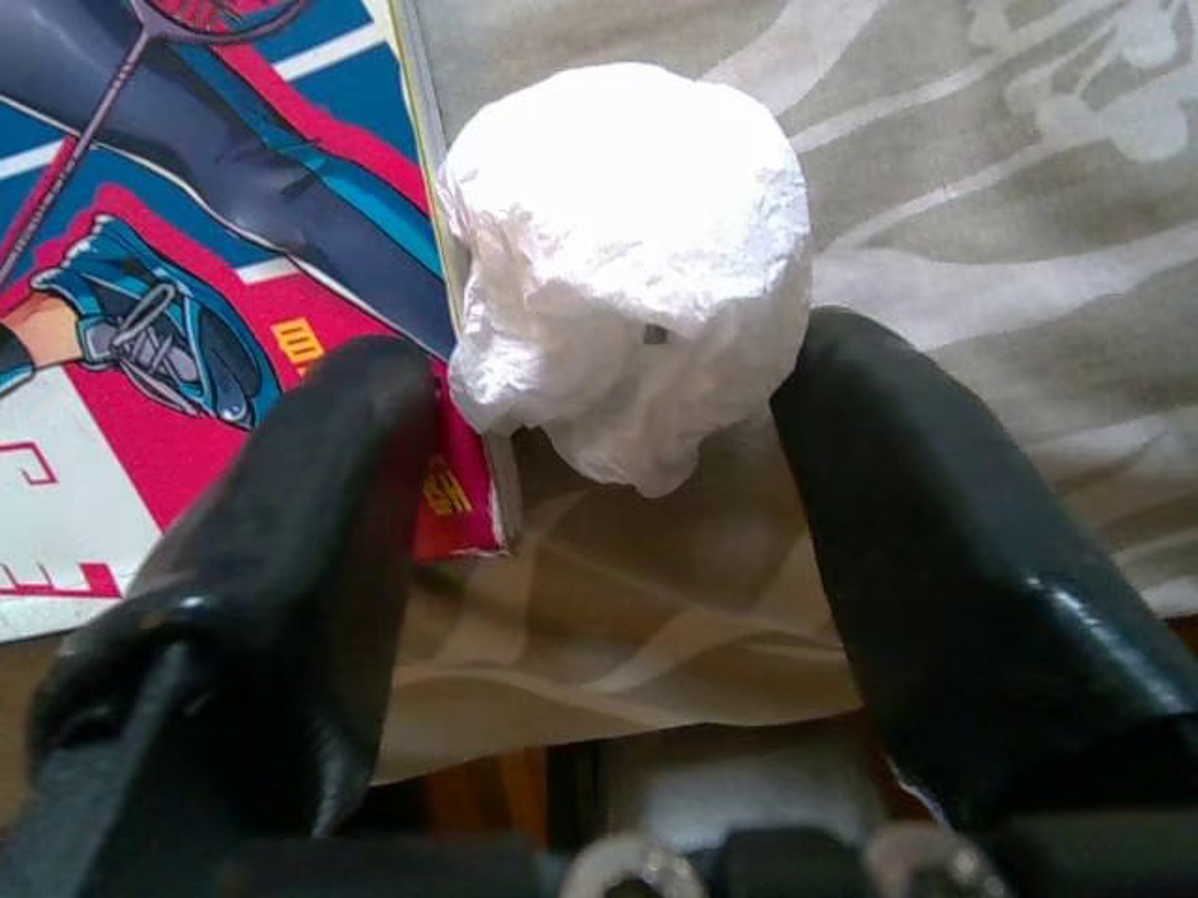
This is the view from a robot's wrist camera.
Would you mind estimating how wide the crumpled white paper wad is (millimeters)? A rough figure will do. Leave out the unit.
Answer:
40
